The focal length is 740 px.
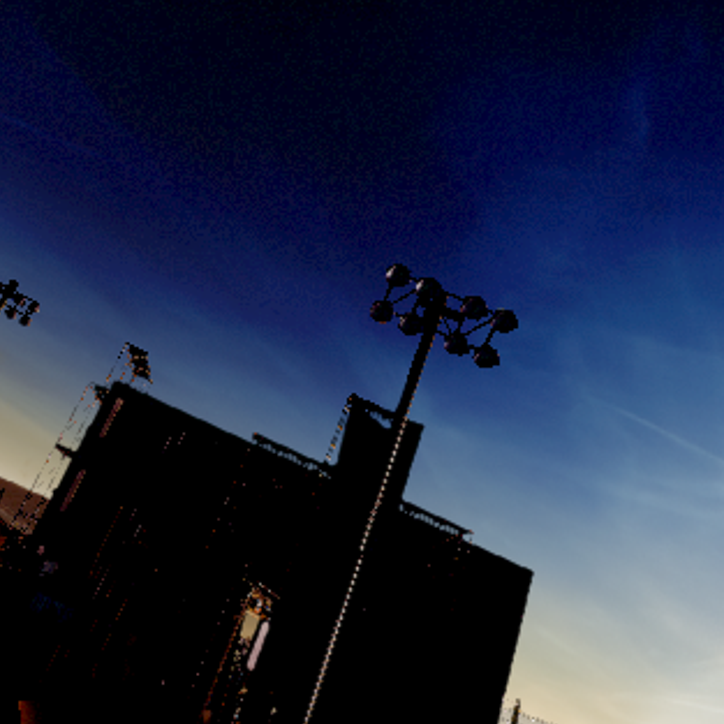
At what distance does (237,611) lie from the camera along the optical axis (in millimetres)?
9731

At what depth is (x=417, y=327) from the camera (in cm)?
1585

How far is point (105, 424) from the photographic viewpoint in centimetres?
3912

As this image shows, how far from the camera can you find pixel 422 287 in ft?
51.2

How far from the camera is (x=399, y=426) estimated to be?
15.5 meters

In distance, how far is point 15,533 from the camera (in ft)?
203
